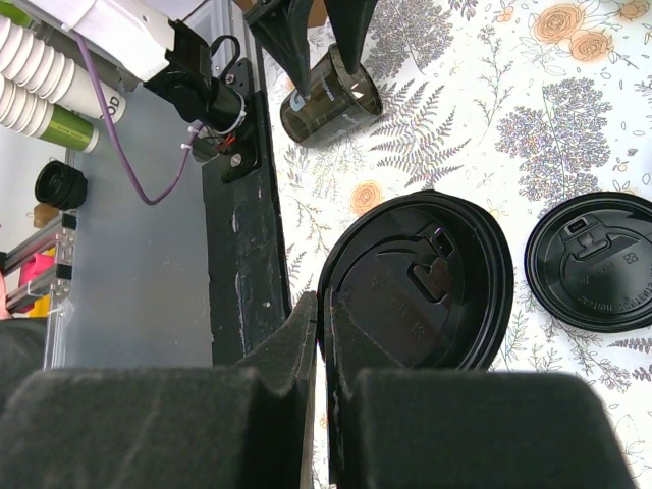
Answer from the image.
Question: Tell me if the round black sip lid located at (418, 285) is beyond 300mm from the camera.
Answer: No

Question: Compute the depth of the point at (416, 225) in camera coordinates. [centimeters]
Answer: 15.8cm

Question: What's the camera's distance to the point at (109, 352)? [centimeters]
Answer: 63.3cm

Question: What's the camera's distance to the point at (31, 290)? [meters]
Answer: 0.797m

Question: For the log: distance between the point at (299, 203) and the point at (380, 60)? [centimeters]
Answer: 19.2cm

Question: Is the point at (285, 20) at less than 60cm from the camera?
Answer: Yes

